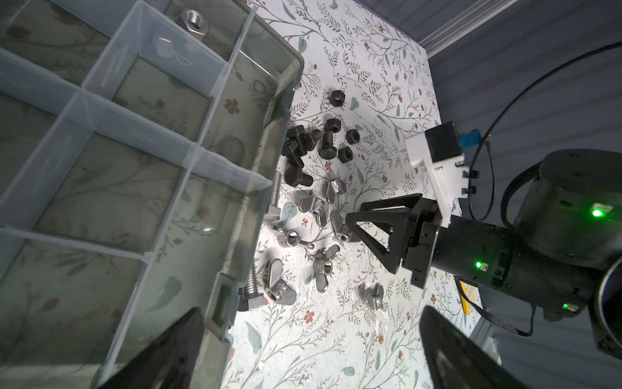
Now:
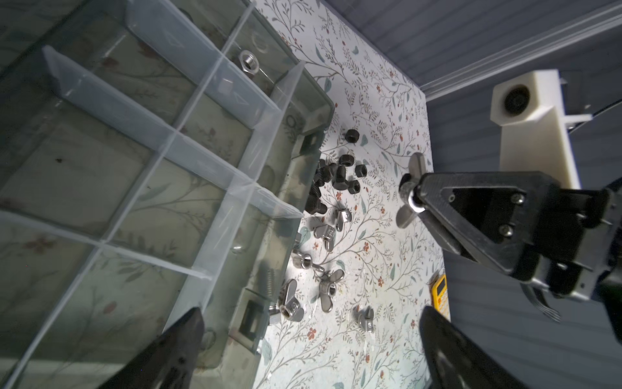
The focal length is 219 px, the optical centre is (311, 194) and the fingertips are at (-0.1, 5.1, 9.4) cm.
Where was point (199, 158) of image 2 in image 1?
[133, 127]
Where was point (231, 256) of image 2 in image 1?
[199, 239]
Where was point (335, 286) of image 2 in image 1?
[331, 263]
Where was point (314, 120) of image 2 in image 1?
[286, 81]
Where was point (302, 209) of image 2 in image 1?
[278, 181]
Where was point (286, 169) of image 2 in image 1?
[258, 140]
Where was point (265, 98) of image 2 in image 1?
[214, 56]
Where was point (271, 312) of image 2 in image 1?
[251, 295]
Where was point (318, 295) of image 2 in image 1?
[313, 275]
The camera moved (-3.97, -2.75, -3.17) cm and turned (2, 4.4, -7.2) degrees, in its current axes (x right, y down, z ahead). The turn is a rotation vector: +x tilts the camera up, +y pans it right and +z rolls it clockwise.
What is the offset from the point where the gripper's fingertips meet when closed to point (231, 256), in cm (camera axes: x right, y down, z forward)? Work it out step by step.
Match in image 1: (199, 239)
Lens distortion: small
Corrected for the turn = (199, 239) rotated by (-2, -4.4, 7.2) degrees = (170, 233)
Shift in x = 170 - 231 = -61 px
Pixels from centre = 170 - 311 = -141 px
Depth = (focal length * move right - pixels from centre * move ahead) / shift = (219 * (-3.97) - (-141) * (-3.17)) / (-61) = (-869.43 - 446.97) / (-61) = -1316.4 / (-61) = 21.6 cm
Right of the camera: about -7.9 cm
Down from the camera: about 5.7 cm
Offset = (right, down, depth) - fingertips = (-7.9, 5.7, 21.6) - (-0.1, 5.1, 9.4) = (-7.8, 0.6, 12.2) cm
Between the fingers? no
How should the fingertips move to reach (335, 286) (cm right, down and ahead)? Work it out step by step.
Match in image 1: (331, 263)
Lens distortion: small
Corrected for the turn = (331, 263) rotated by (-2, -4.4, 7.2) degrees = (305, 272)
Shift in x = 305 - 335 = -30 px
Pixels from centre = 305 - 311 = -6 px
Depth = (focal length * move right - pixels from centre * move ahead) / shift = (219 * (-3.97) - (-6) * (-3.17)) / (-30) = (-869.43 - 19.02) / (-30) = -888.45 / (-30) = 29.6 cm
Right of the camera: about 3.3 cm
Down from the camera: about 11.6 cm
Offset = (right, down, depth) - fingertips = (3.3, 11.6, 29.6) - (-0.1, 5.1, 9.4) = (3.4, 6.5, 20.2) cm
Between the fingers? no
